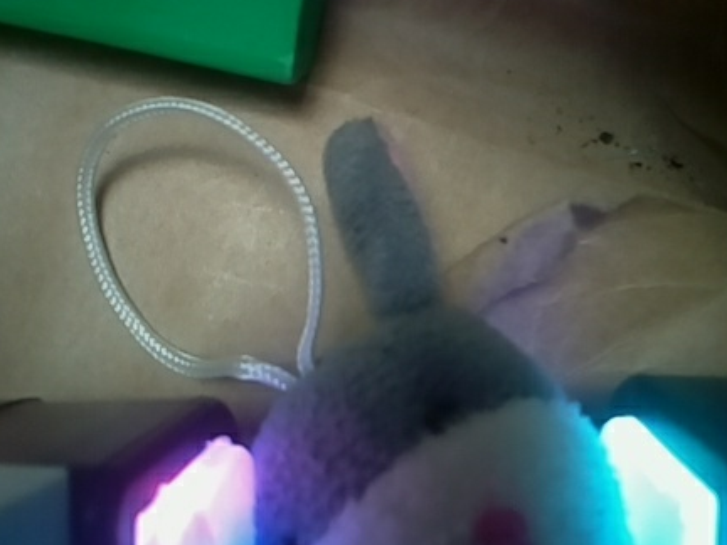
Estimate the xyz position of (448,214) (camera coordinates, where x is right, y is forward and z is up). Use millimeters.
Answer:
(12, 76, 8)

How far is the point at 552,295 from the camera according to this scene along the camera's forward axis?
2.96 inches

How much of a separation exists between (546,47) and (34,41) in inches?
2.79

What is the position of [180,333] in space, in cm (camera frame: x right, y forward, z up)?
(-2.4, 7.4, -0.8)

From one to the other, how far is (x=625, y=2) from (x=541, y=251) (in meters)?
0.04

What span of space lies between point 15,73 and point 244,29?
0.118 feet

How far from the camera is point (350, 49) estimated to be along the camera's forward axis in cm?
7.5

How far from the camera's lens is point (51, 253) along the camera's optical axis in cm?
7.4

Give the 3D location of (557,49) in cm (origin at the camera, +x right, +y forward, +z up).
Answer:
(2.7, 7.4, 3.1)

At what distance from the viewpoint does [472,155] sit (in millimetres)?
76

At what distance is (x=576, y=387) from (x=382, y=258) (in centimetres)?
3.2

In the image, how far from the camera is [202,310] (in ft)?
0.24

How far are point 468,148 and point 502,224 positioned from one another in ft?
0.04

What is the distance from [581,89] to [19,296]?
81 millimetres

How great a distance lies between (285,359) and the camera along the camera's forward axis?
0.07 meters

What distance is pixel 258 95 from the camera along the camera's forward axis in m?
0.07

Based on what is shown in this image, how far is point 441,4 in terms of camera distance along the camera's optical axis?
73 millimetres

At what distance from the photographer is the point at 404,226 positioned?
75mm
